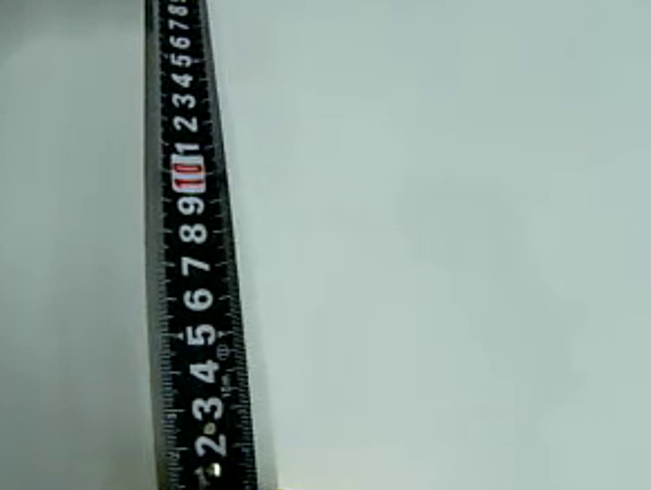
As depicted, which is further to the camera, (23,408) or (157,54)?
(157,54)

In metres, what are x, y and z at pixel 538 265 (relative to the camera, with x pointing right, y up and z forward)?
(0.084, -0.007, 0.173)

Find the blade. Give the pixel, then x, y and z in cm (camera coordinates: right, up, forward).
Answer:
(193, 274), at (-3.5, -0.8, 12.2)

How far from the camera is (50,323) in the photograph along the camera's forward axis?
12.6 centimetres

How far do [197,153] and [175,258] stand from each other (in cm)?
3.5

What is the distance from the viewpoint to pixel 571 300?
0.172 meters

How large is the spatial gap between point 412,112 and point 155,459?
0.154 m

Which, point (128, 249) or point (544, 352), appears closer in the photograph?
point (128, 249)

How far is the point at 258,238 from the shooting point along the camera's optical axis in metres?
0.151

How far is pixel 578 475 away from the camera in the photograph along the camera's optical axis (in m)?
0.150

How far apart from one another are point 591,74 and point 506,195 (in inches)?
4.80

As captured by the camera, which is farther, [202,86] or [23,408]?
[202,86]

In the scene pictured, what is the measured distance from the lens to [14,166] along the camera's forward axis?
14.0 centimetres

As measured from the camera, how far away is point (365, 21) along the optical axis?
19.8 cm

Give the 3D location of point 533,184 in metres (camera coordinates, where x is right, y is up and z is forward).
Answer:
(0.089, 0.025, 0.186)

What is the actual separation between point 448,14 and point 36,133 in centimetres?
19.6

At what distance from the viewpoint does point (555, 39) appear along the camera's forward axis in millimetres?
231

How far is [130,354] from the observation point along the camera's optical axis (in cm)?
12.9
